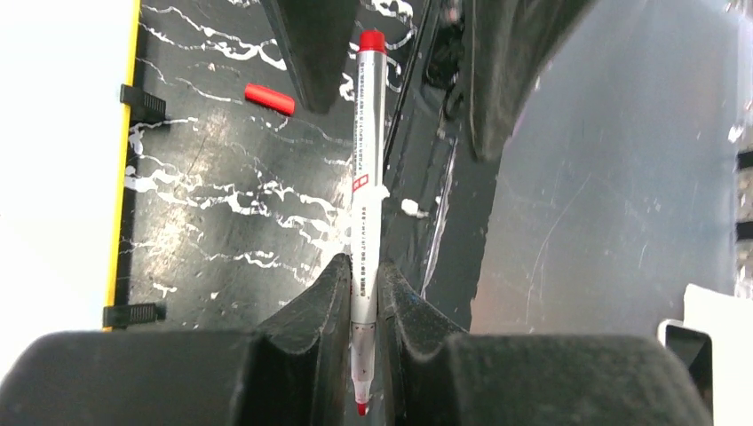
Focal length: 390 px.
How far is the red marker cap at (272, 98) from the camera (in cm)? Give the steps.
True size: about 4.2 cm
Endpoints: (245, 89), (294, 107)
Apparent size = sqrt((294 - 245)^2 + (107 - 89)^2) = 52 px
Distance = focal length * true size / apparent size = 390 * 4.2 / 52 = 31.5 cm
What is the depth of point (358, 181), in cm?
12.8
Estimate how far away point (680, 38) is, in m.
0.55
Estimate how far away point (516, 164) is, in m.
0.41
